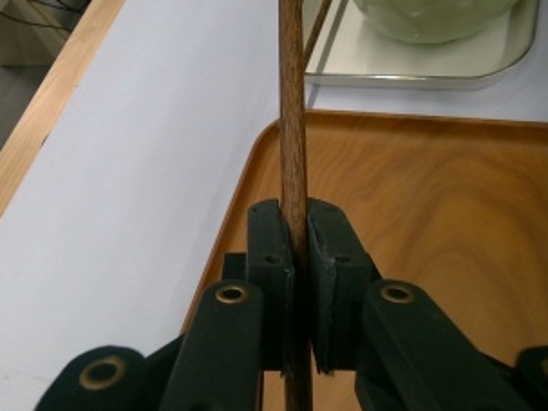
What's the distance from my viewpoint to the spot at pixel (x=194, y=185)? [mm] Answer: roughly 277 millimetres
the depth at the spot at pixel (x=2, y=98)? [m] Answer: roughly 1.582 metres
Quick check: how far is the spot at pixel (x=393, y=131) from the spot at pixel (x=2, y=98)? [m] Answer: roughly 1.855 metres
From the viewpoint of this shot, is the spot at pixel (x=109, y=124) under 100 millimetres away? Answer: nope
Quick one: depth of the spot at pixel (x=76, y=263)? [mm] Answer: roughly 283 millimetres
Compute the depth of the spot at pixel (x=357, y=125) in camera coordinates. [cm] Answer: roughly 24.6 centimetres
